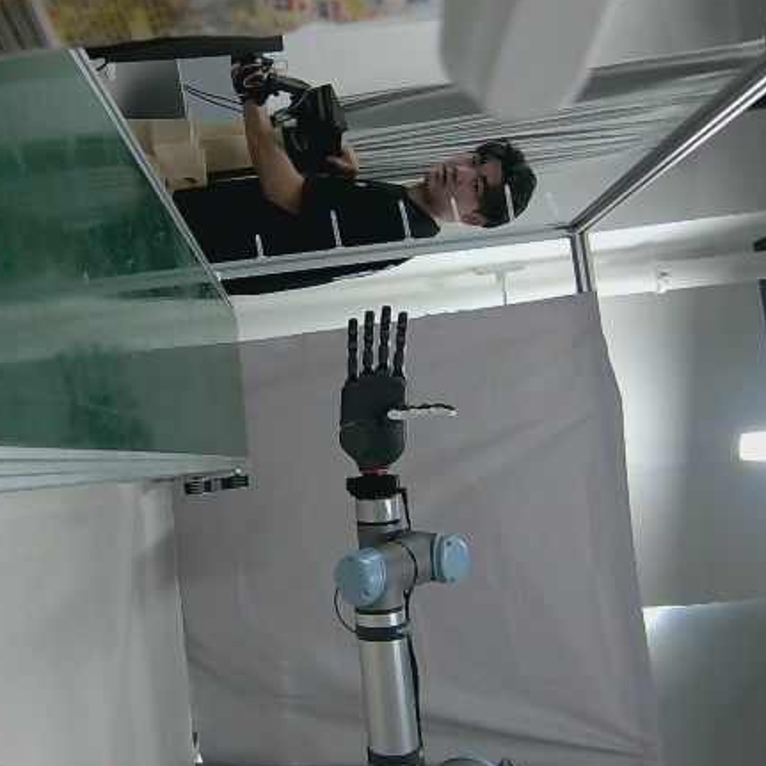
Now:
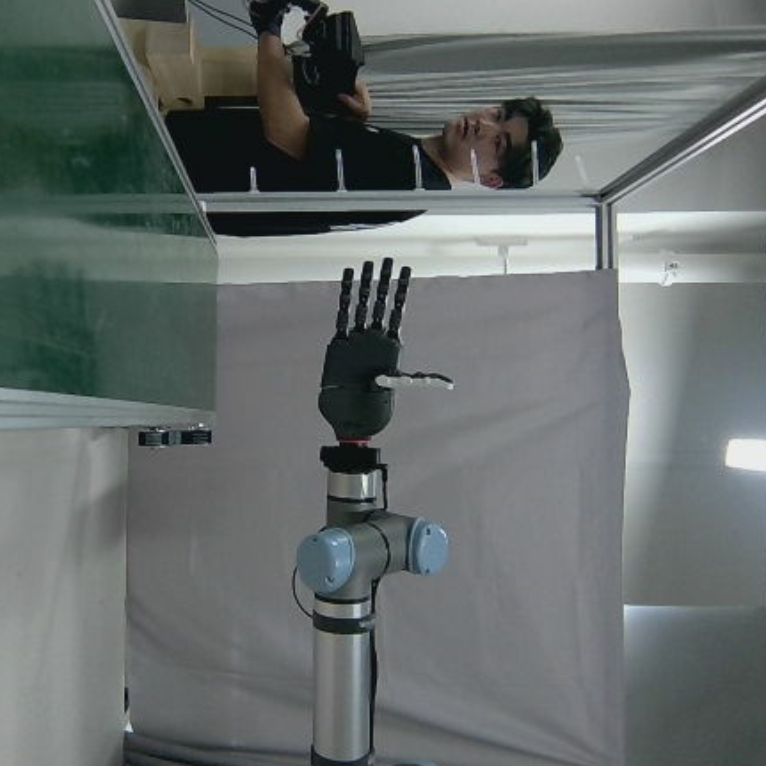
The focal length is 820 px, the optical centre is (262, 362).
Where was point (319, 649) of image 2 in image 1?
[364, 659]
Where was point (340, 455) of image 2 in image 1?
[364, 484]
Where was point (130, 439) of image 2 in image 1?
[175, 491]
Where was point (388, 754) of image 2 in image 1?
[438, 755]
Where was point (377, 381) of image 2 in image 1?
[389, 415]
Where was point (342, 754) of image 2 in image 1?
[395, 749]
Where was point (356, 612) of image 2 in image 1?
[393, 620]
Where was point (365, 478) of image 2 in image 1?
[388, 503]
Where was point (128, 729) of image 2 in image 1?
[199, 760]
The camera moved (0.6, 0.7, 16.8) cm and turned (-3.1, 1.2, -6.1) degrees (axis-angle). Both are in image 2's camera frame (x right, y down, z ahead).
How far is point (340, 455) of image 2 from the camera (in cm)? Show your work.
Same point in image 1: (364, 484)
Lens distortion: small
With the camera's turn undone = (364, 484) rotated by (3.1, -1.2, 6.1) degrees = (335, 448)
Disparity in y = 448 - 455 = -7 px, too small to triangulate
Depth: about 120.0 cm
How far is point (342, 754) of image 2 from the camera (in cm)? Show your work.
Same point in image 1: (395, 749)
Lens distortion: small
With the camera's turn undone = (395, 749) rotated by (3.1, -1.2, 6.1) degrees = (336, 706)
Disparity in y = 706 - 754 = -48 px
Pixels from centre = 706 - 362 = 344 px
Depth = (focal length * move down - pixels from centre * move ahead) / disparity = (820 * 0.7 - 344 * 16.8) / (-48) = (574 - 5779.2) / (-48) = -5205.2 / (-48) = 108.4 cm
